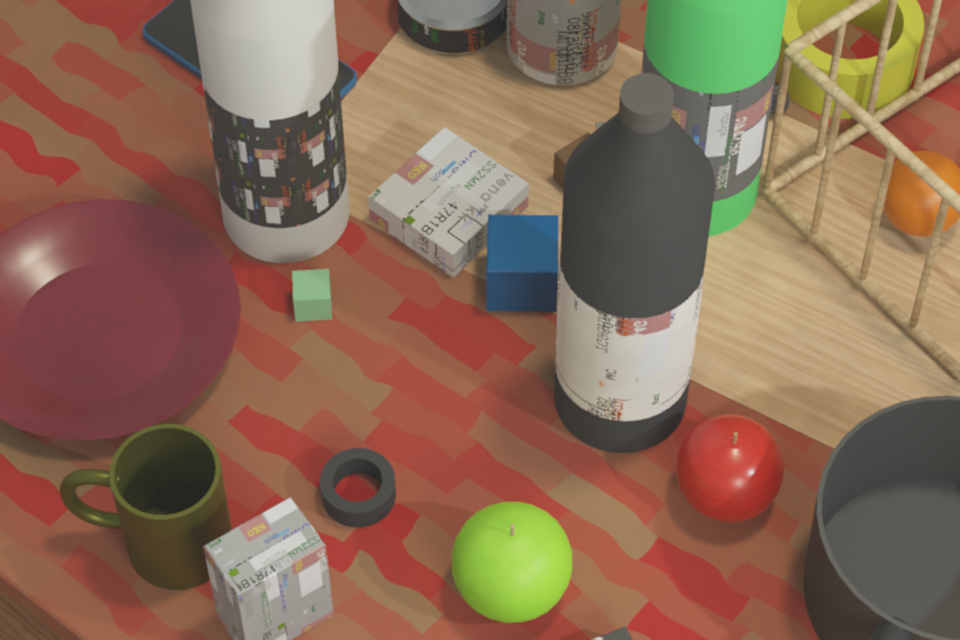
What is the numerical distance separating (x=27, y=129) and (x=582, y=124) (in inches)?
15.61

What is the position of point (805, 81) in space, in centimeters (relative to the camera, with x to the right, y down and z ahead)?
(23.1, -16.9, 169.9)

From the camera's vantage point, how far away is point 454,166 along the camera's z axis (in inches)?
65.10

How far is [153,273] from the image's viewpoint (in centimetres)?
163.2

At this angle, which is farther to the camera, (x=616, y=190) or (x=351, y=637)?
(x=351, y=637)

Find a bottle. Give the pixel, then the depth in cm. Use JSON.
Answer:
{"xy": [631, 273], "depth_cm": 139.0}

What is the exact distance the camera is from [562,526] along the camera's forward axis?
60.08 inches

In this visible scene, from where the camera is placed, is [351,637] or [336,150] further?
[336,150]

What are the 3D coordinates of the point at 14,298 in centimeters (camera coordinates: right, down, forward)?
(-31.5, -1.5, 161.7)

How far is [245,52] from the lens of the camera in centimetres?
146.1

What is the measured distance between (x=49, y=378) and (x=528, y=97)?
40.2cm

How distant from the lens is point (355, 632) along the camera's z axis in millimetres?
1484

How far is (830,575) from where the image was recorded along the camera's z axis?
141.3 cm

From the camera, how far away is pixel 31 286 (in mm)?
1625

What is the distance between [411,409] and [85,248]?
25.8cm

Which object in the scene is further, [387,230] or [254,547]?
[387,230]

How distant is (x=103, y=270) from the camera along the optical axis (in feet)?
5.363

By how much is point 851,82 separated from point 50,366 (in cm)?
58.8

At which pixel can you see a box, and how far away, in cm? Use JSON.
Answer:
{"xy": [270, 576], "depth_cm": 140.4}
